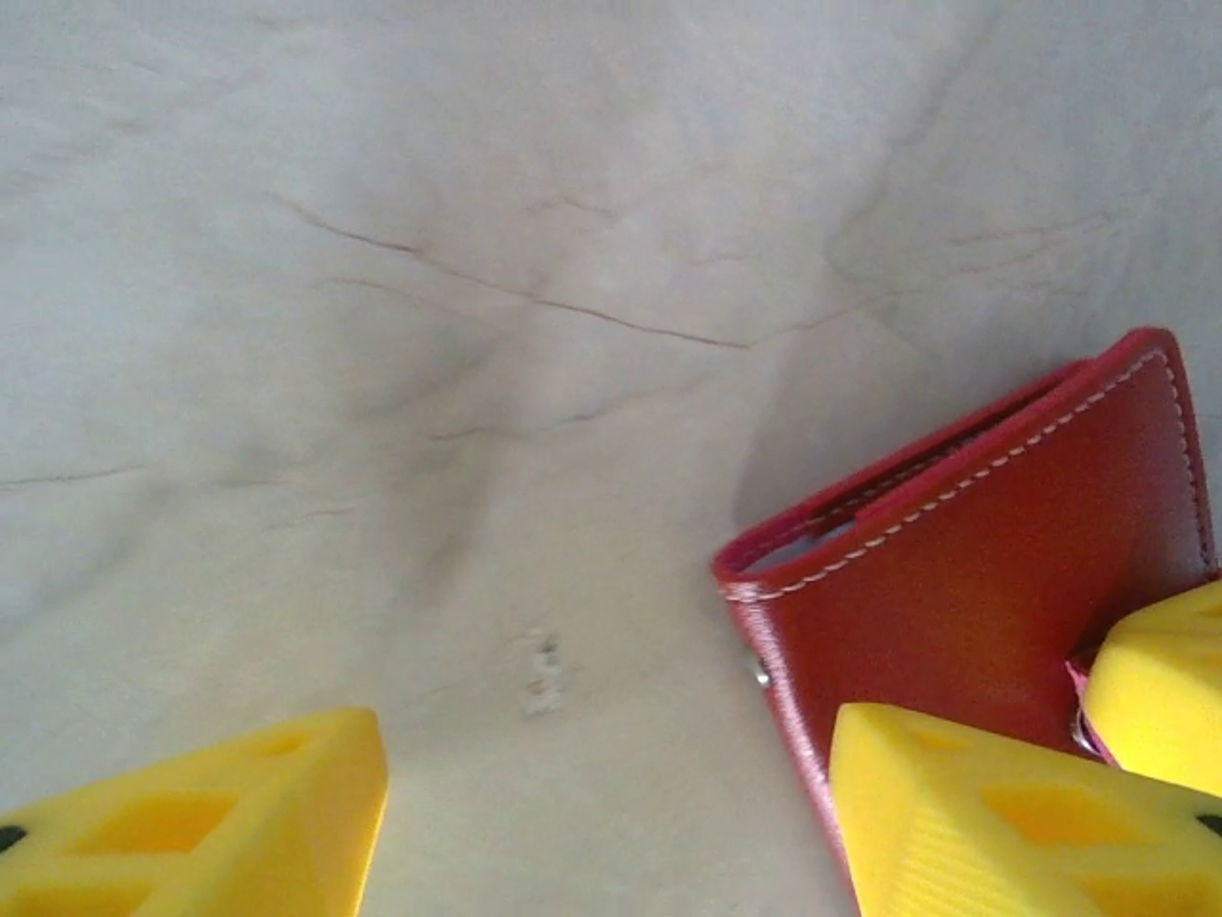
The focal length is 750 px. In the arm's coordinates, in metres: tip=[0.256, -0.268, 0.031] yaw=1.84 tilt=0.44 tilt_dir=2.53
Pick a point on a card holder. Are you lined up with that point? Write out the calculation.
Card holder: at (936, 583)
Going straight down, the gripper lands at: (571, 692)
Error right in the image ≈ 0.047 m
Error up in the image ≈ 0.016 m
Image right, in the arm's axes = (cos(yaw), sin(yaw)) = (cos(1.84), sin(1.84)) = (-0.266, 0.964)
Image up, in the arm's axes = (-sin(yaw), cos(yaw)) = (-0.964, -0.266)
Move = error right · image right + error up · image up = 0.047 · (-0.266, 0.964) + 0.016 · (-0.964, -0.266) = (-0.028, 0.041) m
Goal = tip + move = (0.256, -0.268) + (-0.028, 0.041) = (0.228, -0.227) m
Length of the move = √((-0.028)² + 0.041²) = 0.050 m
Lined up (within 0.02 m)? 0.050 ≥ 0.02, so no
